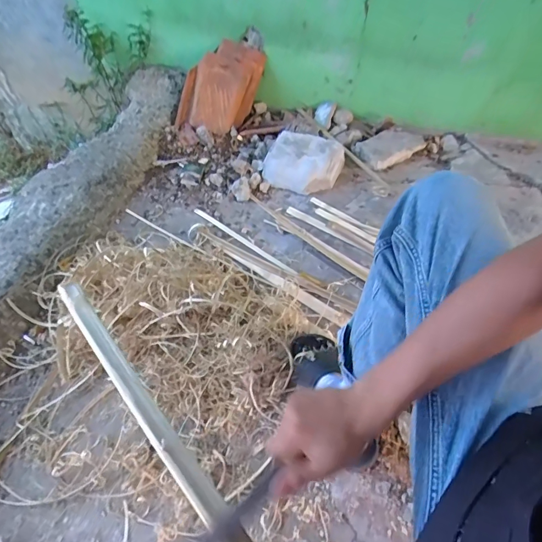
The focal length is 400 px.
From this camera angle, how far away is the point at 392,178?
52.11 inches

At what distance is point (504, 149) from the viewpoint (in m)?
1.36

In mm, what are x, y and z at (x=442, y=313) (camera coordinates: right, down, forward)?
(173, 43, 407)

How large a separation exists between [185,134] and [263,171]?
1.242ft

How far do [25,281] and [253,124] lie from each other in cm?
98.6

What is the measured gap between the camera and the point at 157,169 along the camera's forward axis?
1.43 meters

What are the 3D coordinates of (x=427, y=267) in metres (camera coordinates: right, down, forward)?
(0.189, -0.004, 0.485)

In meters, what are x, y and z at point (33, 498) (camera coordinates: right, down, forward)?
(-0.432, 0.414, 0.740)

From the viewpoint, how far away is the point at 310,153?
1.31 metres

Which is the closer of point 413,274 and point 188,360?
point 413,274

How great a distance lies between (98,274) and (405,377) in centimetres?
83.4

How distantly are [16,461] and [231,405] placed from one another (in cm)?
42.1

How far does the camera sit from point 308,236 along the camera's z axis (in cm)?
112.4

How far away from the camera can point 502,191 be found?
1.22 meters

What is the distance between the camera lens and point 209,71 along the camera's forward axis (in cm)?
149.5

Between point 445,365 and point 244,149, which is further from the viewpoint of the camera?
point 244,149

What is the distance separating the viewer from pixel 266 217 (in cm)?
126.4

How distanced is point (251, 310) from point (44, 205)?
0.72 m

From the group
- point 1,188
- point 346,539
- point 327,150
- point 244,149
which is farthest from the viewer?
point 1,188

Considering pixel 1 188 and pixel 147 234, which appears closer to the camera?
pixel 147 234

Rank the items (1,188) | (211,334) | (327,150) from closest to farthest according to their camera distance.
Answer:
1. (211,334)
2. (327,150)
3. (1,188)

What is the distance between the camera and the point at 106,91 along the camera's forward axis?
188.0cm

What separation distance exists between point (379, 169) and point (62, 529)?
1244mm
